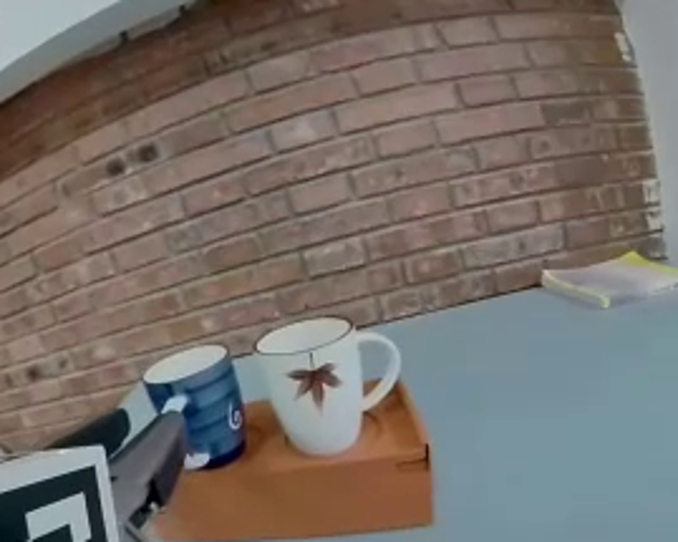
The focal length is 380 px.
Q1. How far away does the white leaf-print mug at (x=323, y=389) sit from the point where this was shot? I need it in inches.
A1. 10.4 inches from the camera.

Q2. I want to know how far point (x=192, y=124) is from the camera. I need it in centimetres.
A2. Somewhere near 67.9 centimetres.

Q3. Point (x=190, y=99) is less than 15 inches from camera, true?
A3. no

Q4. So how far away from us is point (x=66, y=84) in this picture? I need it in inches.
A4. About 24.4 inches.

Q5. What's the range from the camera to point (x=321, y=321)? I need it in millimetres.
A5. The depth is 324 millimetres.

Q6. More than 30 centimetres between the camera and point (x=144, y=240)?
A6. yes

